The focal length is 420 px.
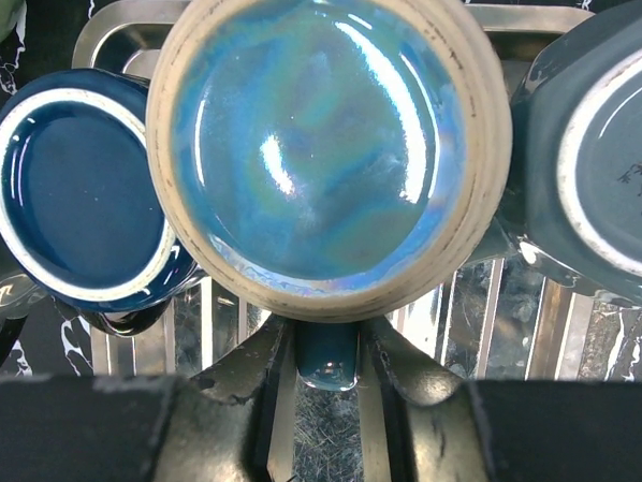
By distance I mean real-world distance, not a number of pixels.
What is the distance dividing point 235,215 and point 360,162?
3.1cm

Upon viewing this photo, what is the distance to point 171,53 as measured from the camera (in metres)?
0.09

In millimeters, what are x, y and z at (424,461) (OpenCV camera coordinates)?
(11, 24, 45)

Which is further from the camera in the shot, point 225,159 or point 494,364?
point 494,364

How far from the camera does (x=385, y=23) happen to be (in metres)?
0.08

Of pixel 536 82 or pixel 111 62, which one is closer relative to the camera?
pixel 536 82

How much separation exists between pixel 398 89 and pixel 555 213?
4.4 centimetres

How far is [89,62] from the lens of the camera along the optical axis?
20.8 cm

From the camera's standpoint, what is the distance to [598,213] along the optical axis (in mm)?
85

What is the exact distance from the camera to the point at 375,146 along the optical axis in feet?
0.30

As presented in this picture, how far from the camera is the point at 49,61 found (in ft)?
0.73

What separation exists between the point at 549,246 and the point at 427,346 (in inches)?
5.16

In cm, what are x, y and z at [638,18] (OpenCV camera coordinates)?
(6.8, -4.8, 8.9)

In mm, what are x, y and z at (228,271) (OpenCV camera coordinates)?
(-22, 7, 102)

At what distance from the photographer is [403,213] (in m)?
0.09

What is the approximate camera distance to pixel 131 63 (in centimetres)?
21.3

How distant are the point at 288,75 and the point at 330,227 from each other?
0.03 metres

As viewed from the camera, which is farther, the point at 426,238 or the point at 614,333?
the point at 614,333

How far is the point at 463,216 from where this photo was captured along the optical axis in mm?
90

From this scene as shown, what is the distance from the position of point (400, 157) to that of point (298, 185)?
0.02 m
